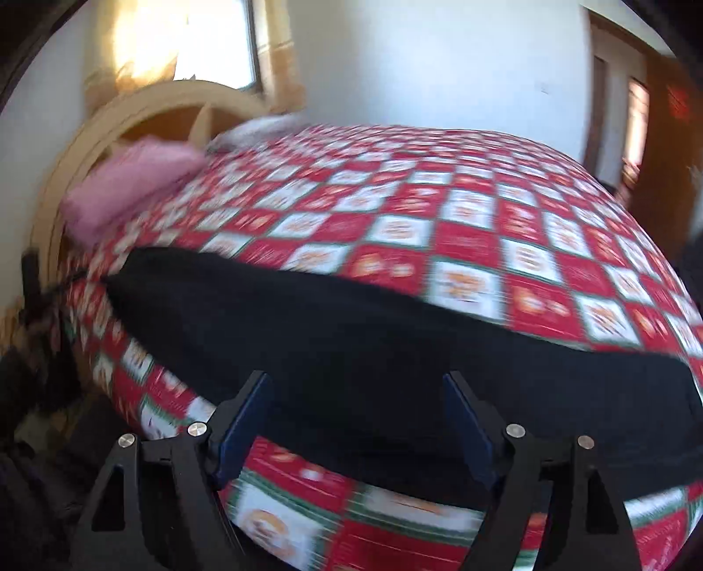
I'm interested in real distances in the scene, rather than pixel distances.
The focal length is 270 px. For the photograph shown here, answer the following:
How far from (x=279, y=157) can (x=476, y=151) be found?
67.7 cm

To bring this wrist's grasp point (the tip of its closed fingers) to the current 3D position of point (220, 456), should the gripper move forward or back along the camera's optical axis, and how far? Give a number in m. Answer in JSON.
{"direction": "back", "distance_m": 0.070}

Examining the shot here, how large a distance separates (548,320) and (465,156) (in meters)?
0.667

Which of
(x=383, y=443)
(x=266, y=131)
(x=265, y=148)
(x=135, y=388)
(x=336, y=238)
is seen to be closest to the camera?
(x=383, y=443)

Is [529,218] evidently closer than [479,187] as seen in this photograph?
Yes

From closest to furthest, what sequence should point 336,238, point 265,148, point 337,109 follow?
point 336,238 < point 265,148 < point 337,109

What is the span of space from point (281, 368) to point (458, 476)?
16.7 centimetres

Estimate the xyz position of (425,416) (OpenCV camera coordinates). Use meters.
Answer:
(0.053, 0.084, 0.181)

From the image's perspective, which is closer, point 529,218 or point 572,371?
point 572,371

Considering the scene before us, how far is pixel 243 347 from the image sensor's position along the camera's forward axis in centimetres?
24.3

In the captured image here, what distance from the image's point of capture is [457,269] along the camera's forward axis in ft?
0.997

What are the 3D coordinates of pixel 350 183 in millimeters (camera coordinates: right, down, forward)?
(-7, -262, 558)

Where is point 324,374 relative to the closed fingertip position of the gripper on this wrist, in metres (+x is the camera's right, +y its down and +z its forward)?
(-0.026, 0.023, 0.087)

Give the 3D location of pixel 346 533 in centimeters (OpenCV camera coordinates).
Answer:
(-0.5, 15.7, 13.3)

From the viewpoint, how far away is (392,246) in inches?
13.66

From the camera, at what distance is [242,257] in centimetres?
37.1

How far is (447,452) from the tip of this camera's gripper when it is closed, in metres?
0.097

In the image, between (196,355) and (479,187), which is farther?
(479,187)

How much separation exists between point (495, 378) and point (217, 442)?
204 mm

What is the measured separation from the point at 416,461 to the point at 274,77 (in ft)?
7.174

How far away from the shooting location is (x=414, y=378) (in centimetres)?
20.5

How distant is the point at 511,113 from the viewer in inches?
59.69

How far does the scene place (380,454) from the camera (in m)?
0.167

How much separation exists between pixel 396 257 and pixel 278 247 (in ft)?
0.572

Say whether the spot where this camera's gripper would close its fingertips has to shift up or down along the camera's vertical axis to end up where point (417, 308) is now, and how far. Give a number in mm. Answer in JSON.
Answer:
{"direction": "up", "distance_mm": 31}

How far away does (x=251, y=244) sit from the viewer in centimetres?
39.5

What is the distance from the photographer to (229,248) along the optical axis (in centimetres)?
39.0
